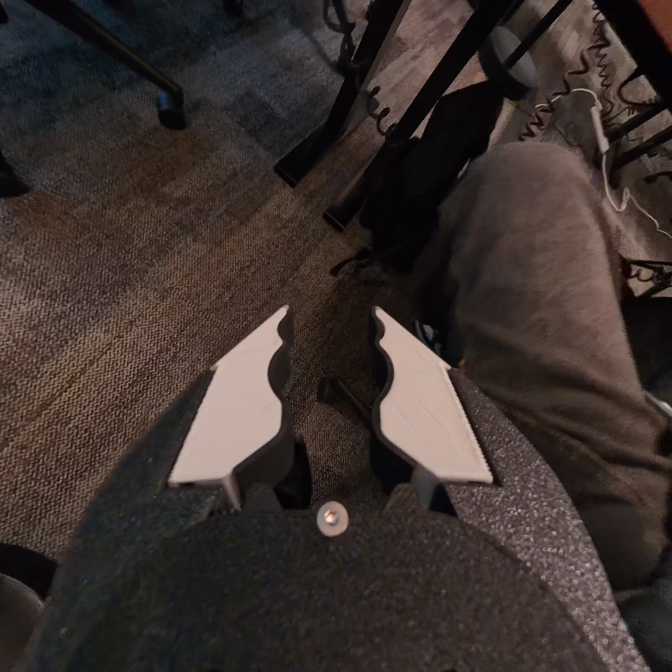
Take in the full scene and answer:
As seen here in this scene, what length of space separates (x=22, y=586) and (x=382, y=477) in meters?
0.632

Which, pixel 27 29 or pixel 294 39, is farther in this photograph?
pixel 294 39

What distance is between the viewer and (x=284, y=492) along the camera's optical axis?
59.0 cm

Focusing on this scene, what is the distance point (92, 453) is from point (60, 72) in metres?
0.850

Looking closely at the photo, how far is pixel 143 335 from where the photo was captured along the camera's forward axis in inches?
23.79

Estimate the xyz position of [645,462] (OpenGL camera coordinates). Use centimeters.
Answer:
(20.5, -8.4, -18.7)

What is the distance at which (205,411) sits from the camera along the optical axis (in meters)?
0.077

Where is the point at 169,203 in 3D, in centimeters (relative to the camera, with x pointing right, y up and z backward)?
(-40.4, 32.1, -68.4)

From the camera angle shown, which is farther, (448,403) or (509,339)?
(509,339)

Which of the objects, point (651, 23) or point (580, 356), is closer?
point (580, 356)

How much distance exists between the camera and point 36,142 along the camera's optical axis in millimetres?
599

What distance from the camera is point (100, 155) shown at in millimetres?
644

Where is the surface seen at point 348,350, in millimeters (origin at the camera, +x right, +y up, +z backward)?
(35, -42, -801)

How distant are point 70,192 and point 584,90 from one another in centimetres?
308.9

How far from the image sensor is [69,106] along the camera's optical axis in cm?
63.8

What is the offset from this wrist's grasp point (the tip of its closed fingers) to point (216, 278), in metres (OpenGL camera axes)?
(-0.293, 0.126, -0.539)

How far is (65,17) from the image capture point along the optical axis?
0.537m

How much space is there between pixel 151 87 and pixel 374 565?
1.071m

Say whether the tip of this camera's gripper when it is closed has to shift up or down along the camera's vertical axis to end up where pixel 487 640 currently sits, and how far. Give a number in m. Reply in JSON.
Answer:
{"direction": "down", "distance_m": 0.056}

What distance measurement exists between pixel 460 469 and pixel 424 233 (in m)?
0.792

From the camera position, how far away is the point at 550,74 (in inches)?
72.47

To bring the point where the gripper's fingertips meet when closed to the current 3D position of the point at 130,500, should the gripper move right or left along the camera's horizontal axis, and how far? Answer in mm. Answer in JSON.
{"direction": "left", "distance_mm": 42}

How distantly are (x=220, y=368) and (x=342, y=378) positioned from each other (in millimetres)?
692

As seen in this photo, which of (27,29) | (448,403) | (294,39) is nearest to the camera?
(448,403)

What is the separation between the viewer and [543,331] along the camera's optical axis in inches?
7.89

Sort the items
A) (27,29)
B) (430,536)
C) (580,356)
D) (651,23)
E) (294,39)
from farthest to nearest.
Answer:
(294,39), (27,29), (651,23), (580,356), (430,536)

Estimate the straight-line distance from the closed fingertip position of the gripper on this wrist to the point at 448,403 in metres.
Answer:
0.086
